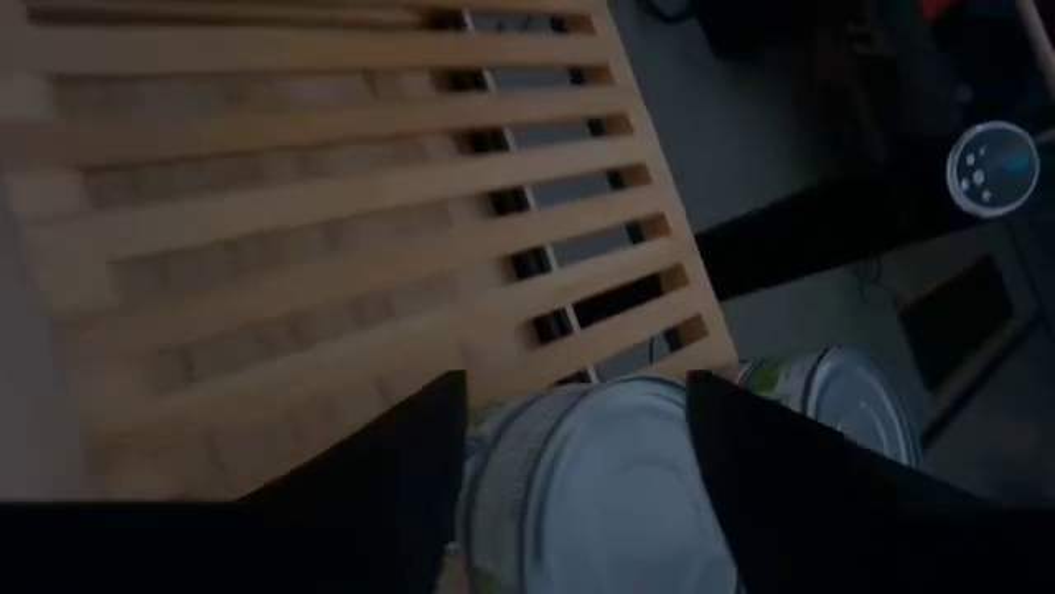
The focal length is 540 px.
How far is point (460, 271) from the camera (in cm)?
20.6
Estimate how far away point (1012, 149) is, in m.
0.68
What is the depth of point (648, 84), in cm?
194.4
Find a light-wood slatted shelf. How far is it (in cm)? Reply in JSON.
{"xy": [297, 215], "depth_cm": 17.7}
